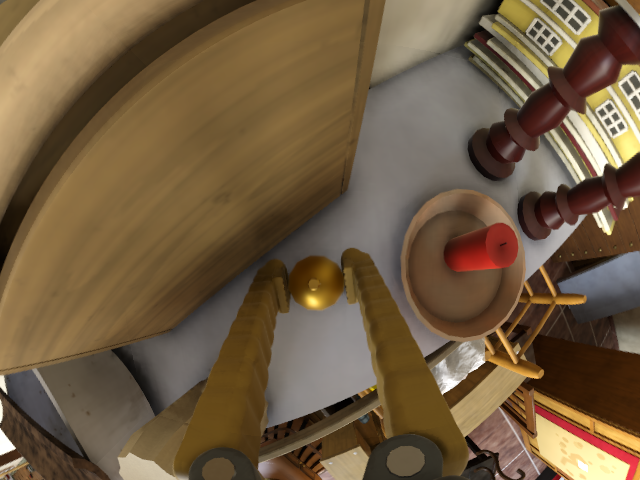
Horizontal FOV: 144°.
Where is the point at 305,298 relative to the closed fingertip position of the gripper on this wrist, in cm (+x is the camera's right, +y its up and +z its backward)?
(-0.8, -1.5, 2.5)

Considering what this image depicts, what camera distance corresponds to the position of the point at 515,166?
0.30 m

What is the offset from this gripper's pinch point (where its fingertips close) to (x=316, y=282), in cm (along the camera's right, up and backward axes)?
(0.1, 0.1, 3.5)

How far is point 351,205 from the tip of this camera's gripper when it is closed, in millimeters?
108

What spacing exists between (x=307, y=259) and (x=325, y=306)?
0.142 feet

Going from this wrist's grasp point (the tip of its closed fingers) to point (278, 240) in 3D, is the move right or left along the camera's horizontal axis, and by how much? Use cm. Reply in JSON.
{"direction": "left", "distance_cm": 4.2}

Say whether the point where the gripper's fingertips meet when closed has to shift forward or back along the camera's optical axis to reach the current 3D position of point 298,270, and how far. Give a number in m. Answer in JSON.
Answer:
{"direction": "back", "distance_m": 0.020}

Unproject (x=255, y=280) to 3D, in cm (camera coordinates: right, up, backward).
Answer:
(-5.2, -3.3, -20.0)

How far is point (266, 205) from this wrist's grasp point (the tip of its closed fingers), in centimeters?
8.7

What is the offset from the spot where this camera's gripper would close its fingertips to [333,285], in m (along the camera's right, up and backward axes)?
(0.015, -0.004, 0.024)

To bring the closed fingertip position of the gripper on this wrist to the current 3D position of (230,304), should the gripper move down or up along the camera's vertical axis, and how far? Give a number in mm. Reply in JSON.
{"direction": "down", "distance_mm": 44}

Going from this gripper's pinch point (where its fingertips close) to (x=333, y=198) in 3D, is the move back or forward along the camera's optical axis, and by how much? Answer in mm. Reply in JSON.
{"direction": "forward", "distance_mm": 58}

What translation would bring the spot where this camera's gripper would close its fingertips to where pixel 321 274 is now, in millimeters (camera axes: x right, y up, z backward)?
(5, 6, 26)

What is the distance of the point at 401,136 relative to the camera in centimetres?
31.0

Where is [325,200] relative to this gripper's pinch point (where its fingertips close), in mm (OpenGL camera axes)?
(10, 76, -42)

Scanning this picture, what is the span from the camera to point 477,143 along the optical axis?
0.941 ft

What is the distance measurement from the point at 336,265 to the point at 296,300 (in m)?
0.05

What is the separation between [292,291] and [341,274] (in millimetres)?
45

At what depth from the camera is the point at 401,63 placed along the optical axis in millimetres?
307

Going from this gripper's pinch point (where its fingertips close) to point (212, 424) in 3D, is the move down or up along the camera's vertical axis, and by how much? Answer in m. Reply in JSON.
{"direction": "down", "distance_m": 0.025}
